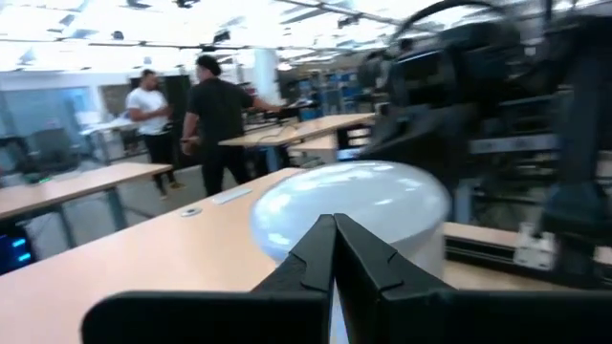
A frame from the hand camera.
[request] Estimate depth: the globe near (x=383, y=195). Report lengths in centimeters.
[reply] 13.1 centimeters
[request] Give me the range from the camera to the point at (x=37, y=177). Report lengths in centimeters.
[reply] 242.0 centimeters
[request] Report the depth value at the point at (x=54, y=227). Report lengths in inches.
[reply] 107.9 inches
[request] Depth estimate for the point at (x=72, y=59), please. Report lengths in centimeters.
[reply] 440.8 centimeters
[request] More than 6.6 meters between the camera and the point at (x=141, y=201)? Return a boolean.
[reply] false
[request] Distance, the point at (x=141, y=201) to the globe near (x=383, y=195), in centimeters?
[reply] 404.9 centimeters
